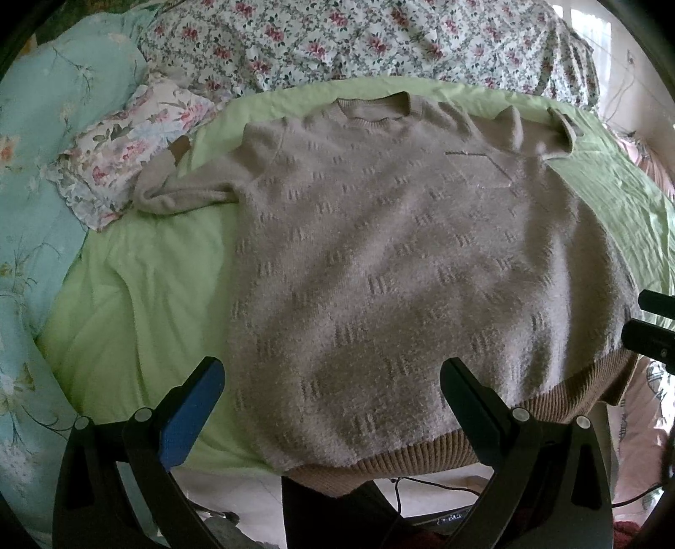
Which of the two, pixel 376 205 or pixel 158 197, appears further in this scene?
pixel 158 197

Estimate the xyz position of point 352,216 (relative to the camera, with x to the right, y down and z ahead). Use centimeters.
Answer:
(2.2, -7.1, 27.0)

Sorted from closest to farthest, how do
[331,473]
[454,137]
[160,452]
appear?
[160,452] → [331,473] → [454,137]

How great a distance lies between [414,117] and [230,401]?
1.691 feet

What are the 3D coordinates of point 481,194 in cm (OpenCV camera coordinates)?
(19.1, -11.4, 28.0)

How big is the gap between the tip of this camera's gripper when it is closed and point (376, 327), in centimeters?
8.1

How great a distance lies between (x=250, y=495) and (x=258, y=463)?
2.739 feet

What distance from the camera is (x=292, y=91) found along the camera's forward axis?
0.483m

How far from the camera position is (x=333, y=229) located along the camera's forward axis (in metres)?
0.262

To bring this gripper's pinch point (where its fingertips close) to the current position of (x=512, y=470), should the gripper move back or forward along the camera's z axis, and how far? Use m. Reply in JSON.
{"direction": "back", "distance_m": 0.090}

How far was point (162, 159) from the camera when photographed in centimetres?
36.8

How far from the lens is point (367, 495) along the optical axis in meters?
0.289

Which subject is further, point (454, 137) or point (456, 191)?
point (454, 137)

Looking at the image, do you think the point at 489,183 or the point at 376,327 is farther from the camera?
the point at 489,183

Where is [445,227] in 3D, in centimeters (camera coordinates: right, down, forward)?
(11.9, -5.8, 25.1)

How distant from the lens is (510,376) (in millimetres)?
166

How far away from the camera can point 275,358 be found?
20.1 cm

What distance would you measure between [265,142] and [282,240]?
0.679 ft

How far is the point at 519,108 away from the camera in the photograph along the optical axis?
0.400 meters

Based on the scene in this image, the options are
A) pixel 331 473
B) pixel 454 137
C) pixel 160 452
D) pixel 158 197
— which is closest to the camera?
pixel 160 452

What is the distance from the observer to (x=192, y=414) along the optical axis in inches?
2.81

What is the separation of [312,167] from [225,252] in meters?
0.163

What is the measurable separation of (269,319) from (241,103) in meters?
0.551

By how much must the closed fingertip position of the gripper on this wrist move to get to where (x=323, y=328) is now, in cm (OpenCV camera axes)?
(-0.6, 0.2, 7.7)

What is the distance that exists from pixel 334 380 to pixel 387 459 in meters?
0.077

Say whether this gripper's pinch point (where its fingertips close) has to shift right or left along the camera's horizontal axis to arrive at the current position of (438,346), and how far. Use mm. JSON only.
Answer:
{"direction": "right", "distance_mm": 84}

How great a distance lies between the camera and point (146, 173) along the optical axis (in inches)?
13.11
